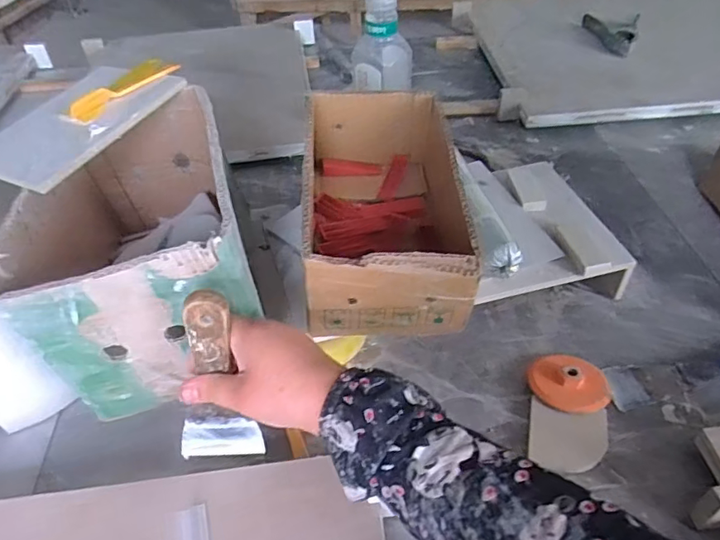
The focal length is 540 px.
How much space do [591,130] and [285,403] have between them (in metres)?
0.687

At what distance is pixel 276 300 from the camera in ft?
2.029

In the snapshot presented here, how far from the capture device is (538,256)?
23.03 inches

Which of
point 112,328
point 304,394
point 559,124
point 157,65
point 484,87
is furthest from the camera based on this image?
point 484,87

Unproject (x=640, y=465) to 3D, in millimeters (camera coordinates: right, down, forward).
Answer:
(251, 175, 479)

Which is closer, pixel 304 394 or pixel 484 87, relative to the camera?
pixel 304 394

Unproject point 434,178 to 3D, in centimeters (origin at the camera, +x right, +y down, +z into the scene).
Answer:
(8.8, -10.8, 63.6)

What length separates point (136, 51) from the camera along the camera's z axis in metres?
1.148

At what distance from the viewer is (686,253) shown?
64.9 cm

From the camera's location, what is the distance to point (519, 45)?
1.017 metres

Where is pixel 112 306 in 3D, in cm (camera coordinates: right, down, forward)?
(-18.2, 2.6, 39.5)

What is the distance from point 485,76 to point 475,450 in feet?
2.853

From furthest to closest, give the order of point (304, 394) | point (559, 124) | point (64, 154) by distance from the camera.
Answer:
point (559, 124), point (64, 154), point (304, 394)

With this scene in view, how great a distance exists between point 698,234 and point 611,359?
0.235m

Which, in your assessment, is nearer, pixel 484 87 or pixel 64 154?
pixel 64 154

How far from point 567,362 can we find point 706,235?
28.7cm

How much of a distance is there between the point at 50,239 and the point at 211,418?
0.222 m

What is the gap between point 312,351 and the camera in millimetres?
401

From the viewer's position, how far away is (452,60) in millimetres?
1080

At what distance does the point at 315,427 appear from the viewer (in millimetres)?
362

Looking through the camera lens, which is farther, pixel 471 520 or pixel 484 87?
pixel 484 87

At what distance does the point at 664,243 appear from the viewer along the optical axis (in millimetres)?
674

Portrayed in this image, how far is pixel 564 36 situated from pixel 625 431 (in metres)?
0.789
